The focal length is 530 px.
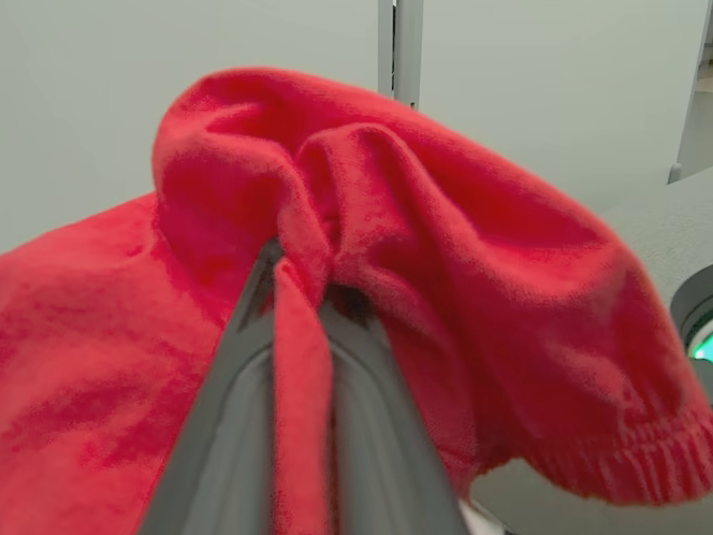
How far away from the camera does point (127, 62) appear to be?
1.675 ft

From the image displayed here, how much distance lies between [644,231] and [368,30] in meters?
0.44

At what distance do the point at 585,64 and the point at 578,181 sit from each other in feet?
0.81

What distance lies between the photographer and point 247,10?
0.57 metres

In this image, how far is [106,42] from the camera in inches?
19.28

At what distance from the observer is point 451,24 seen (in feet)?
2.59

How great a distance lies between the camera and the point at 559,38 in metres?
0.95

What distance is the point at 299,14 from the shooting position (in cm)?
62.0

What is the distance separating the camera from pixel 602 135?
3.809ft

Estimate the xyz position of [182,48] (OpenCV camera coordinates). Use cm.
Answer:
(-19.0, -24.2, 54.2)

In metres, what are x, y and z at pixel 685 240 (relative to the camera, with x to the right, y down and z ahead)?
(0.390, -0.035, 0.669)

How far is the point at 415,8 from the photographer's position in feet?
2.41

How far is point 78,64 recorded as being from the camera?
1.578ft

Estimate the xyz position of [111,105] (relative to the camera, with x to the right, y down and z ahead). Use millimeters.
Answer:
(-259, -172, 519)
